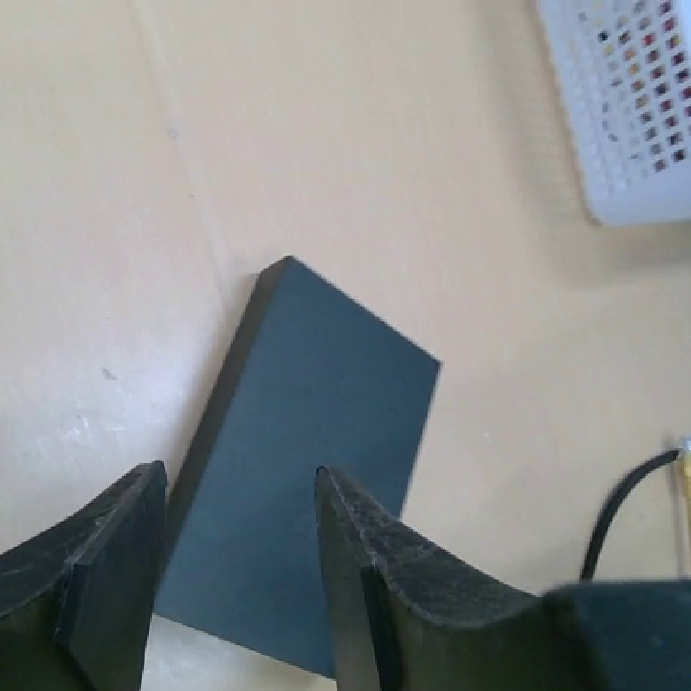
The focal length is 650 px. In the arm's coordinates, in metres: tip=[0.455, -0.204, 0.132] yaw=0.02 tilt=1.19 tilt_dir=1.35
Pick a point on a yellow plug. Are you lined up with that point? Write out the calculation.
Yellow plug: at (688, 467)
Spot straight below the gripper: (98, 509)
Offset right in the picture ≈ 0.418 m
Offset up in the picture ≈ 0.042 m
Picture right, in the arm's axes = (cos(yaw), sin(yaw)) = (cos(0.02), sin(0.02)) = (1.000, 0.020)
Picture up, in the arm's axes = (-sin(yaw), cos(yaw)) = (-0.020, 1.000)
Move = offset right × picture right + offset up × picture up = 0.418 × (1.000, 0.020) + 0.042 × (-0.020, 1.000) = (0.417, 0.050) m
New position = tip + move = (0.455, -0.204) + (0.417, 0.050) = (0.872, -0.154) m
Distance to move = √(0.417² + 0.050²) = 0.420 m
Lined up (within 0.02 m)? 0.420 ≥ 0.02, so no
